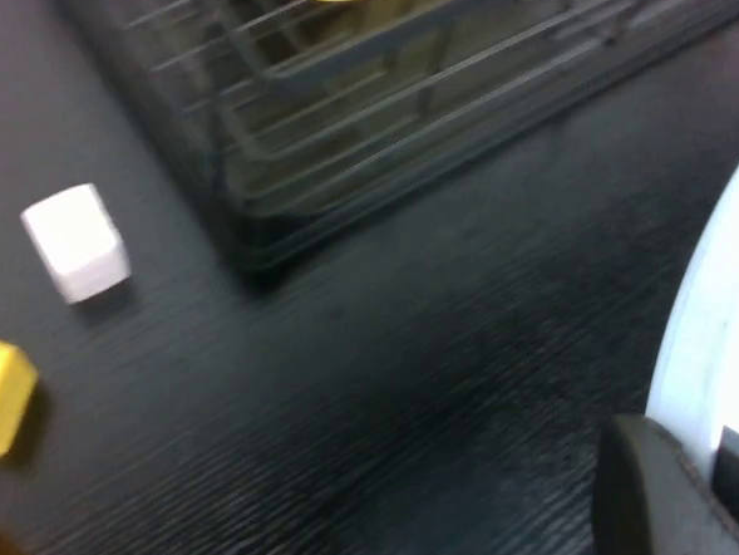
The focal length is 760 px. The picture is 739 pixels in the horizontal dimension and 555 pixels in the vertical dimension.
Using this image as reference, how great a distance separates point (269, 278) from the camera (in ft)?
1.272

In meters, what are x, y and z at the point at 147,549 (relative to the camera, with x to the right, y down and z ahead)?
(-0.094, 0.116, 0.323)

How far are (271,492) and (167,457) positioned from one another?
50mm

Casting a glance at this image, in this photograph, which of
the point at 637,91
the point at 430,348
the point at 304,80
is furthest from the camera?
the point at 637,91

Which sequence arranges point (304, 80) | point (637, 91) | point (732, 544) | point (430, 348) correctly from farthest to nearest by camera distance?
point (637, 91), point (430, 348), point (304, 80), point (732, 544)

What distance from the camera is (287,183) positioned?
1.318 feet

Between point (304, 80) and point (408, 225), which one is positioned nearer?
point (304, 80)

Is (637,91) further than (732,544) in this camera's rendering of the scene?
Yes

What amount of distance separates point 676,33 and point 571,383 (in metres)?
0.258

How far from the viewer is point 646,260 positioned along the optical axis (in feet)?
1.363

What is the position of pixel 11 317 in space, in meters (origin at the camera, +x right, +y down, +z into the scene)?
(-0.171, 0.019, 0.365)

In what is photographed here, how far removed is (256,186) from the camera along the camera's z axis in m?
0.403

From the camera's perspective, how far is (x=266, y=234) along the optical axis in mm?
378

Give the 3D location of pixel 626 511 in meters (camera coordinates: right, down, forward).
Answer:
(0.032, 0.029, 0.096)

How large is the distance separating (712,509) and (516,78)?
40.6 cm

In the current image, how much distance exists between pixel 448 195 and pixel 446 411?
125 millimetres

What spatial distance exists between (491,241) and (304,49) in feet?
0.528

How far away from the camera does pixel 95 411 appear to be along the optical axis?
1.142ft

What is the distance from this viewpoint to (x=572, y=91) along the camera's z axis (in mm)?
461

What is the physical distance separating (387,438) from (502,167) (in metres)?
0.174

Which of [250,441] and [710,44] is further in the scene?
[710,44]

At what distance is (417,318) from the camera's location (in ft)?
1.266

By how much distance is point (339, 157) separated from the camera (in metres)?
0.420
